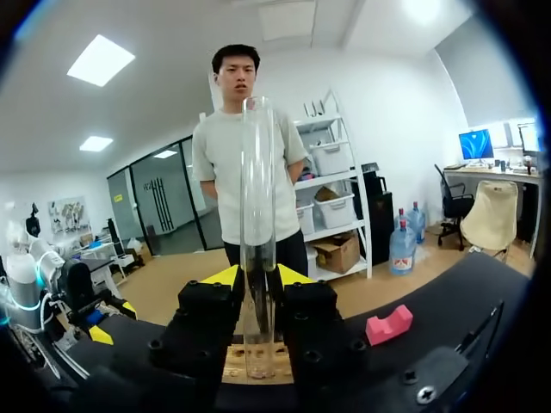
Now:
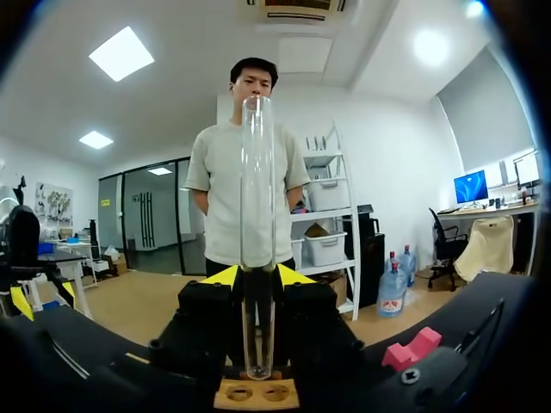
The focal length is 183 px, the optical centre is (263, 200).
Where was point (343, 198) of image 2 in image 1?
[347, 161]
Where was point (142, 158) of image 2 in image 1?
[145, 147]
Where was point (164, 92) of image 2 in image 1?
[153, 82]
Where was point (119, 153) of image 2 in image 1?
[121, 148]
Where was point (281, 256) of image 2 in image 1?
[287, 231]
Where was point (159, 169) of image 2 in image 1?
[164, 153]
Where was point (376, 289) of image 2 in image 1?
[387, 247]
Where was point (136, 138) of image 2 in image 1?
[135, 131]
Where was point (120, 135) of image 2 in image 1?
[117, 132]
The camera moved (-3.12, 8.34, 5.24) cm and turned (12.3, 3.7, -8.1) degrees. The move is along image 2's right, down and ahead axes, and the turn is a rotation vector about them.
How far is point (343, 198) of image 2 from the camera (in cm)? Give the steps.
Match in image 1: (347, 161)
Lens distortion: too large to triangulate
Estimated depth ≈ 128.4 cm
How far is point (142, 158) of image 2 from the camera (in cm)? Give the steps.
Match in image 1: (145, 147)
Lens distortion: too large to triangulate
Estimated depth ≈ 330.0 cm
